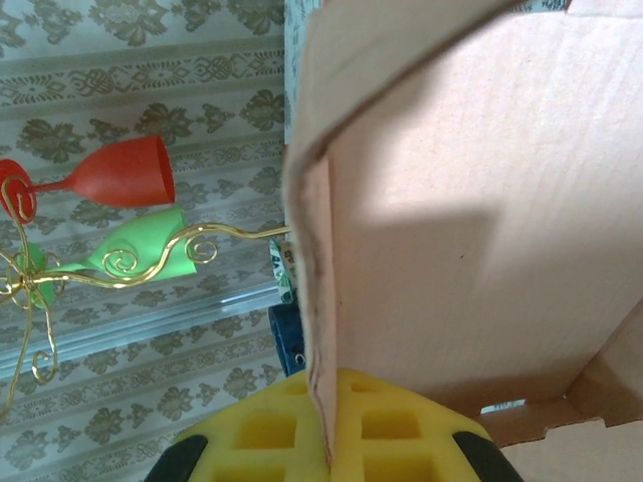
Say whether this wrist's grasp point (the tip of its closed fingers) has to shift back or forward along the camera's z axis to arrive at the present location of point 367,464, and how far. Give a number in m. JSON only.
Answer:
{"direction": "back", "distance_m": 0.036}

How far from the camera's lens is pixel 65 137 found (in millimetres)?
478

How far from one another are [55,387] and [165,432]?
0.253m

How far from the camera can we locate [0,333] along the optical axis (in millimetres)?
748

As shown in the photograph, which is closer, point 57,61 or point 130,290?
point 57,61

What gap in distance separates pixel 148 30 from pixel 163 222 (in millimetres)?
204

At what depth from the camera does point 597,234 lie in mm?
142

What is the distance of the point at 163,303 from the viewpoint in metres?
0.855

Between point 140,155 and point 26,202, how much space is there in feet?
0.477

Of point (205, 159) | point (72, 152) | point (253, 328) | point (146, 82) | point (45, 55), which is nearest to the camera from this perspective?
point (45, 55)

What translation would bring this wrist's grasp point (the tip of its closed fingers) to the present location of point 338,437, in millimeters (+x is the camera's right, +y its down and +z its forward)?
(1, -4, -30)

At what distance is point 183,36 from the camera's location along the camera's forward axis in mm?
429

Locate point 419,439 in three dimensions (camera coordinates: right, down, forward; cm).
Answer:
(1.5, 3.2, 6.3)

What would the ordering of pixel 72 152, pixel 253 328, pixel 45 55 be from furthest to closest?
pixel 253 328, pixel 72 152, pixel 45 55

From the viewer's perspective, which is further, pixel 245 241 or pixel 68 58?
pixel 245 241

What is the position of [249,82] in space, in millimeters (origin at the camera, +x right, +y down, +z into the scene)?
(-96, -202, 500)

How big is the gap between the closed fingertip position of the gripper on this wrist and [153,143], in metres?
0.431

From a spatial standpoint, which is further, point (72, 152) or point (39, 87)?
point (72, 152)

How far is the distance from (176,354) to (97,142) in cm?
52.0

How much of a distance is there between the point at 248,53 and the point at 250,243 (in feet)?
1.301

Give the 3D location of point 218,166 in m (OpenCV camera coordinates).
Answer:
(-0.161, -0.113, 0.597)

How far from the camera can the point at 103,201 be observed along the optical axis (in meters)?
0.454

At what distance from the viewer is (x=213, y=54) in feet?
1.498

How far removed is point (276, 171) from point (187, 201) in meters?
0.153

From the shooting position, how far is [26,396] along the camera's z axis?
0.784 m

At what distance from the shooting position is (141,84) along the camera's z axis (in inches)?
17.98

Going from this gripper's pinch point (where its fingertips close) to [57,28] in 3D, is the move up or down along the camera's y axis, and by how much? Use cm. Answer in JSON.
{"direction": "up", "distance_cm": 24.5}
